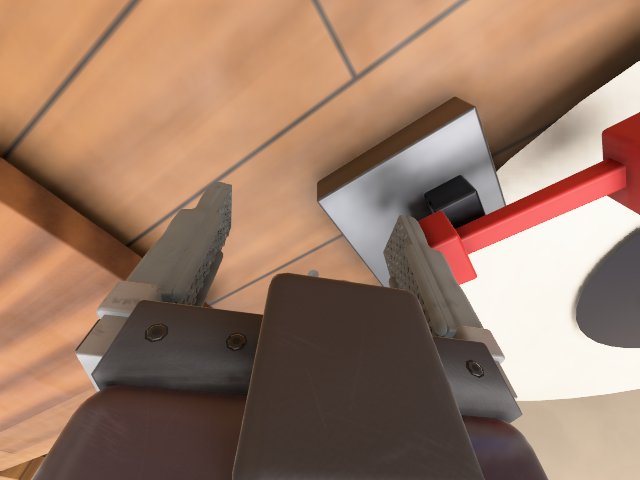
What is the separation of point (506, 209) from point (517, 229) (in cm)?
1.2

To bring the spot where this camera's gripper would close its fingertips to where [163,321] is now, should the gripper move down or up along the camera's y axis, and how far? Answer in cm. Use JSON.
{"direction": "down", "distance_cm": 3.0}

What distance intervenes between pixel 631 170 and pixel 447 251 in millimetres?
81

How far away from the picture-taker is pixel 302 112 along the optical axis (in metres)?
0.171

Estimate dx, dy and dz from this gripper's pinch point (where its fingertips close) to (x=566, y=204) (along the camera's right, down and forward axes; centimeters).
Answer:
(12.1, -0.6, -2.4)

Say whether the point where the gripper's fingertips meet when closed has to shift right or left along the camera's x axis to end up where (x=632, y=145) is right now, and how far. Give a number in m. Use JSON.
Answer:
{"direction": "right", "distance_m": 0.131}

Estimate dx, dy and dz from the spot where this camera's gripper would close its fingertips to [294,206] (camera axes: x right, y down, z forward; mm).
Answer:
(-16, -14, 53)

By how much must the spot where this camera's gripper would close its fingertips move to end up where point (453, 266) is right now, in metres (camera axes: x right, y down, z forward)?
(0.073, 0.025, -0.011)

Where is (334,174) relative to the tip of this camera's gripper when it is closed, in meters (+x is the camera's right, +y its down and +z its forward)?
(0.013, -0.033, 0.030)

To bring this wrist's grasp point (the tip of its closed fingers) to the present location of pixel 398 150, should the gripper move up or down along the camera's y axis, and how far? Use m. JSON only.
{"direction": "up", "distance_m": 0.040}

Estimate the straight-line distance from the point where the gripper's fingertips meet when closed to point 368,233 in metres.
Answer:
0.050

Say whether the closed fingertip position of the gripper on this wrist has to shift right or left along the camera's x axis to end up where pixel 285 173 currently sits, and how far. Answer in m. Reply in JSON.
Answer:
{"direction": "left", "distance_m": 0.021}

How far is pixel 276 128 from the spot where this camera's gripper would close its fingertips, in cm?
6.7

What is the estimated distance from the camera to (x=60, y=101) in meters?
0.166

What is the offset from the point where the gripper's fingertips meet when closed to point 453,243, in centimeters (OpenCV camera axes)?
(6.9, 1.2, -2.0)

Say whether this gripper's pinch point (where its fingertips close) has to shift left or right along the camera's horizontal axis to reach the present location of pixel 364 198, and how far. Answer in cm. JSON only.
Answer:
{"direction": "right", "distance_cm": 3.1}

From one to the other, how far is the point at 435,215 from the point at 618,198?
85 mm

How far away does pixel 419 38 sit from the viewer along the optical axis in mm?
149

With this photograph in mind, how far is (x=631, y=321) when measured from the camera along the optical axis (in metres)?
0.253

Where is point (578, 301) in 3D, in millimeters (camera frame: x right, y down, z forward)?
(223, 53, 242)
